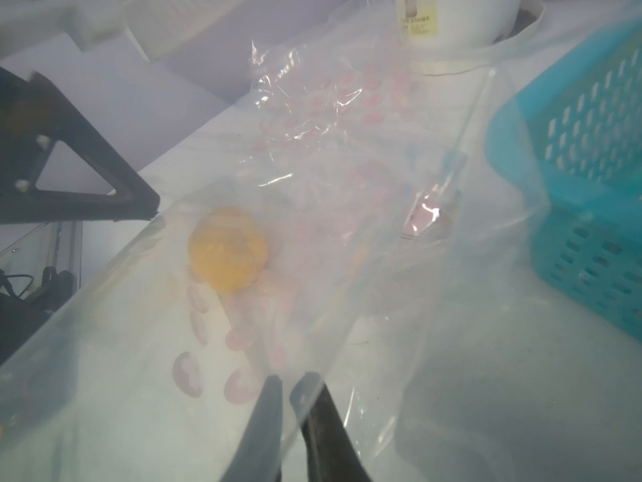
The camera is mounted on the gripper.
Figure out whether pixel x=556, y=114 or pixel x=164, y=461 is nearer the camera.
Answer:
Pixel x=556, y=114.
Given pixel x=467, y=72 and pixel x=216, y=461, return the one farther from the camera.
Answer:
Pixel x=467, y=72.
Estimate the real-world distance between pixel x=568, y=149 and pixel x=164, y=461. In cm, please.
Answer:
32.5 centimeters.
